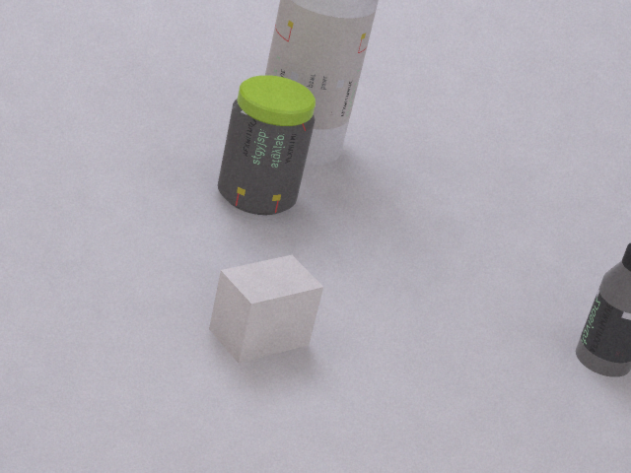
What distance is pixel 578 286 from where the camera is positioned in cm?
122.8

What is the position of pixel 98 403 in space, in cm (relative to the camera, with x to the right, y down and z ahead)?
(-15.3, 11.8, 97.0)

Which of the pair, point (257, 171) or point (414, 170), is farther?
point (414, 170)

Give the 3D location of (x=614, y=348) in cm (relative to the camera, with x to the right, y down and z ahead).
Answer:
(24.0, 9.0, 110.6)

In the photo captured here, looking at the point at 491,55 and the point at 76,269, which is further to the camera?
the point at 491,55

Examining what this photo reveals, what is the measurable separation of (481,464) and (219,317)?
226 mm

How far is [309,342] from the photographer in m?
1.074

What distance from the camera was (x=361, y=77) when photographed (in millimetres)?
1495

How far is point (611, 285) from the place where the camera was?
1.090 meters

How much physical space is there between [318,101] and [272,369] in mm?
324

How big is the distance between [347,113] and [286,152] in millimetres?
141

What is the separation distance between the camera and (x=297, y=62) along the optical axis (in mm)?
1256

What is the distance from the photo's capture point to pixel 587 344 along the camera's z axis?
3.677 feet

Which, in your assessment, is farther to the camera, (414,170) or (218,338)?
(414,170)

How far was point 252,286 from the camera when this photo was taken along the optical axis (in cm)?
102.8

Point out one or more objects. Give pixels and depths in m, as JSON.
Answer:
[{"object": "jar", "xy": [266, 145], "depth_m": 1.175}]

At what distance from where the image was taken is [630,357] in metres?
1.115

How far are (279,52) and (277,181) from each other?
0.459 feet
